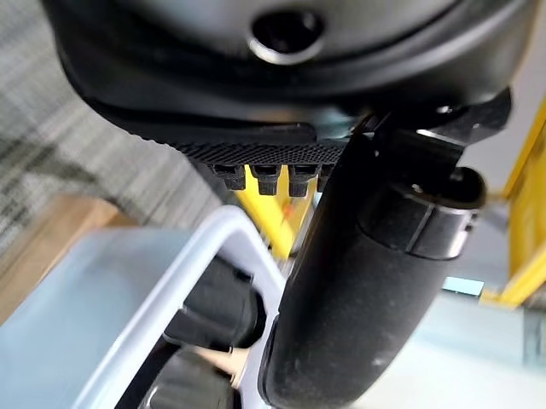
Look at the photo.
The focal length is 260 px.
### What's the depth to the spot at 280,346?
8.5 cm or so.

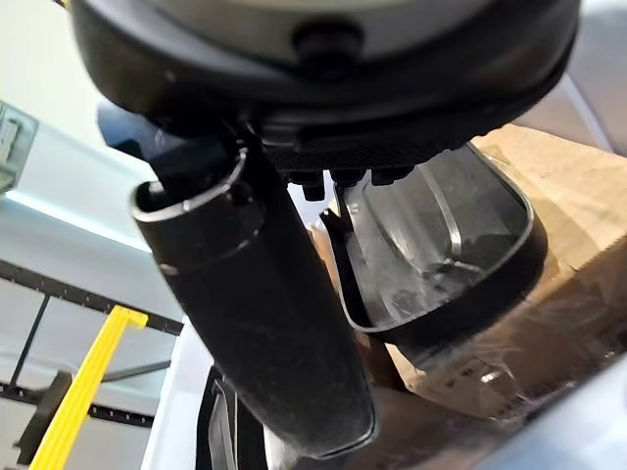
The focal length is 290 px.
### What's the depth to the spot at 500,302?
17.6 cm or so.

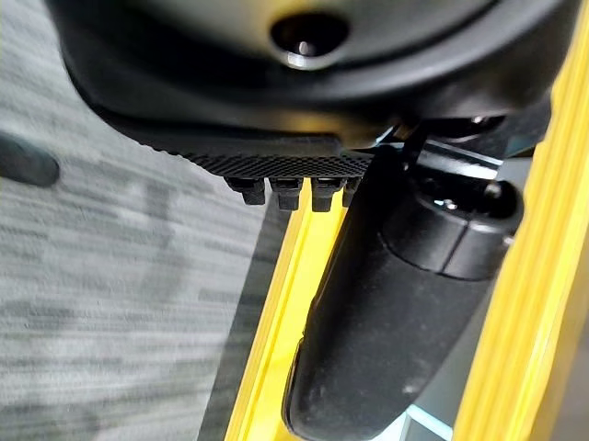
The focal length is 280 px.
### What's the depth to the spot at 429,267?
6.2 cm or so.

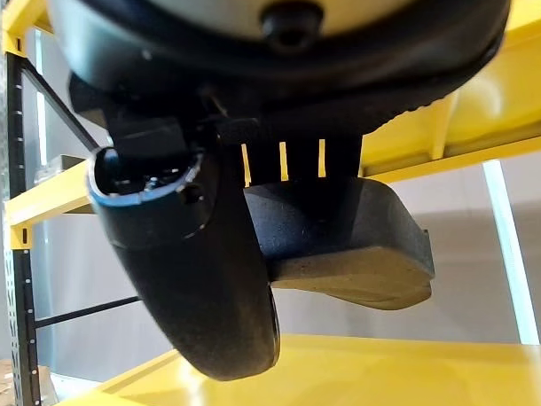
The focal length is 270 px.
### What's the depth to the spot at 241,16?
4.3 cm or so.

